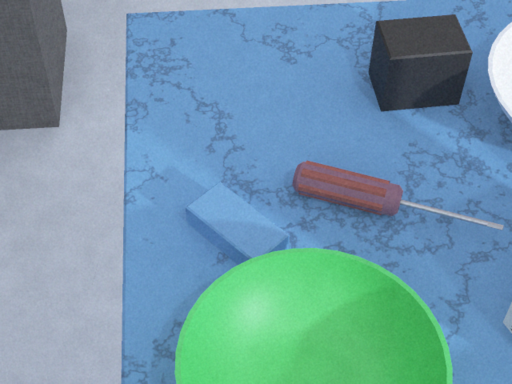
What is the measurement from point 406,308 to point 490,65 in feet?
0.680

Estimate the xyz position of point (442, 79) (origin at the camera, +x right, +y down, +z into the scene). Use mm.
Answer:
(132, -80, 607)

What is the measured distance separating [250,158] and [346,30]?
0.513 ft

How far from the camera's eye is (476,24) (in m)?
0.690

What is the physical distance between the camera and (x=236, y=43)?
672 mm

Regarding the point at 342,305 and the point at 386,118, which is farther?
the point at 386,118

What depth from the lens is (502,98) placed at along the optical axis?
59.6 centimetres

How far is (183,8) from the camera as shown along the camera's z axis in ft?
7.202

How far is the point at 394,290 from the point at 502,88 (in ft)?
0.665

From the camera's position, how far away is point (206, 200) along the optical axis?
54.8 cm

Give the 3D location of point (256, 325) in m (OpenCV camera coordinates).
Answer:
(0.000, 0.077, 0.497)

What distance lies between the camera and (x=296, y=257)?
0.495 metres

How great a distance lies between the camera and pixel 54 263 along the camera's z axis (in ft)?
5.532

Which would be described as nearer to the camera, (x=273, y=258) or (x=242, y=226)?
(x=273, y=258)

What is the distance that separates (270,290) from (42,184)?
4.584 feet

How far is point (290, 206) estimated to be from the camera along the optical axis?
1.865 ft
